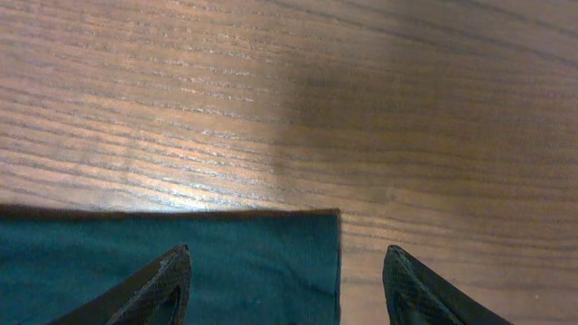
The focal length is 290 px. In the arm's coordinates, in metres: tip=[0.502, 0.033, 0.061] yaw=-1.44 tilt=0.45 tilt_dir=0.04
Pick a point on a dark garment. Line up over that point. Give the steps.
Dark garment: pixel (265, 257)
Spot straight below the gripper: (281, 225)
Error right in the image: about -0.009 m
Error up in the image: about -0.018 m
Image right, in the arm's axes = (cos(yaw), sin(yaw)) = (cos(-1.44), sin(-1.44)) = (0.130, -0.991)
Image up, in the arm's axes = (-sin(yaw), cos(yaw)) = (0.991, 0.130)
Move = error right * image right + error up * image up = -0.009 * (0.130, -0.991) + (-0.018) * (0.991, 0.130) = (-0.019, 0.007) m
Target = tip + move = (0.502, 0.033) + (-0.019, 0.007) = (0.483, 0.040) m
Length of the move = sqrt((-0.019)^2 + 0.007^2) = 0.02025 m
Already lined up (within 0.02 m)? 0.02025 >= 0.02, so no
